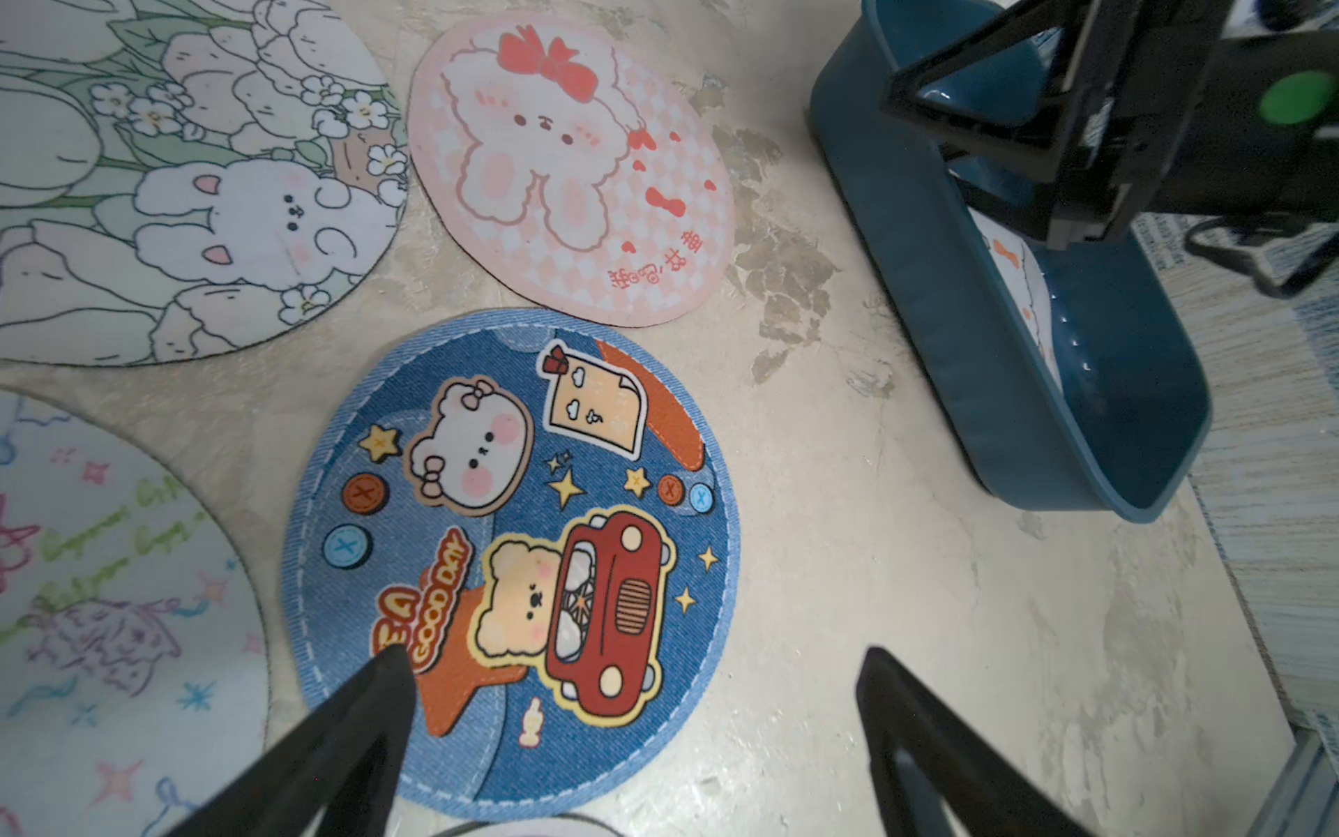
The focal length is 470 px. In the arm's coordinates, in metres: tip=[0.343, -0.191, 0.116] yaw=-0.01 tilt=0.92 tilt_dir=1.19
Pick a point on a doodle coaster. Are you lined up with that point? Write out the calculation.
Doodle coaster: pixel (490, 542)
Spot straight below the gripper: (541, 638)
Offset right in the image ≈ -0.022 m
Offset up in the image ≈ 0.032 m
Image right, in the arm's axes = (cos(yaw), sin(yaw)) = (cos(-0.01), sin(-0.01)) = (1.000, -0.010)
Image up, in the arm's axes = (-sin(yaw), cos(yaw)) = (0.010, 1.000)
Move = offset right × image right + offset up × image up = -0.022 × (1.000, -0.010) + 0.032 × (0.010, 1.000) = (-0.022, 0.032) m
Target = tip + move = (0.343, -0.191) + (-0.022, 0.032) = (0.321, -0.159) m
Distance to move = √((-0.022)² + 0.032²) = 0.039 m
Lined up (within 0.02 m)? 0.039 ≥ 0.02, so no
